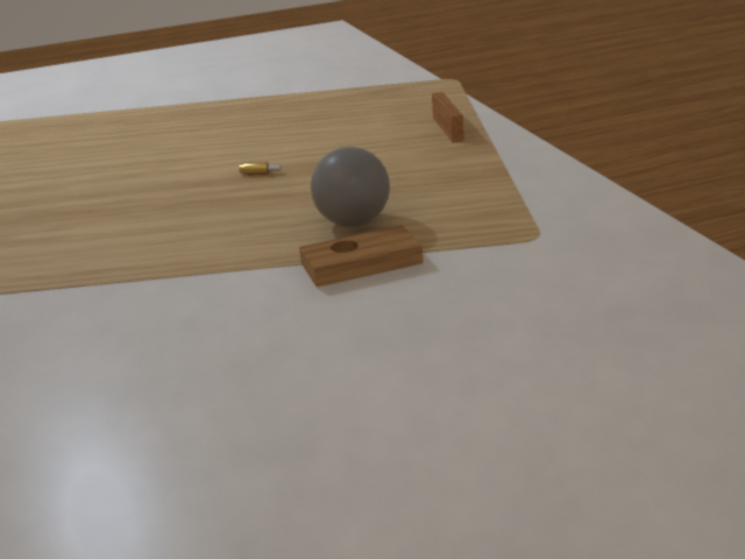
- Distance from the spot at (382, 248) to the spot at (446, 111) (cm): 25 centimetres
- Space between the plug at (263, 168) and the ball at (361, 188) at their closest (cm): 10 centimetres
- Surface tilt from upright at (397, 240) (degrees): 90 degrees
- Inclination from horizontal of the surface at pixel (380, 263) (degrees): 90 degrees
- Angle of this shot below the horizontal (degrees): 27 degrees
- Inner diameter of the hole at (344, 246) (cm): 2 centimetres
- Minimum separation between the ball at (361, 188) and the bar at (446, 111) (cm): 15 centimetres
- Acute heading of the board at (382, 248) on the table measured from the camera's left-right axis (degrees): 19 degrees
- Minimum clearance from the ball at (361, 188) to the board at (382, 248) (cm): 2 centimetres
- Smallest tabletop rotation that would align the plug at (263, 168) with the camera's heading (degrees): 82 degrees
